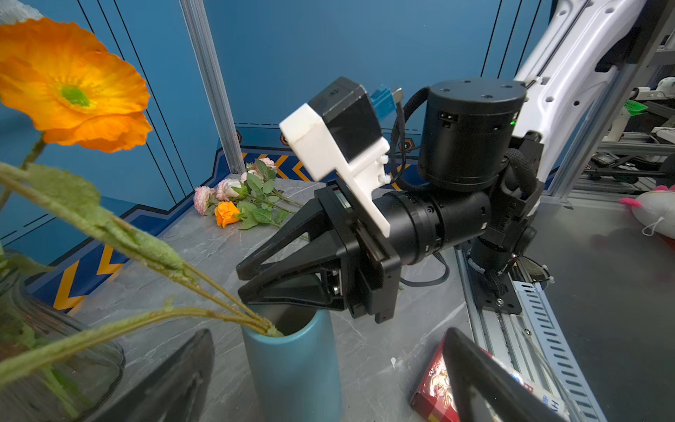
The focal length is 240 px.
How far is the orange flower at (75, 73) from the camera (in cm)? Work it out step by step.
Real size ≈ 6.1 cm
Opposite edges: (75, 24), (75, 144)
Size in pixels = 144 - 24 = 120 px
Distance = focal length · real size / size in pixels = 240 · 6.1 / 120 = 12.2 cm
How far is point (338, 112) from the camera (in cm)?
11.1
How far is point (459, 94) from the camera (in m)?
0.150
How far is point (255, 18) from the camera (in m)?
0.638
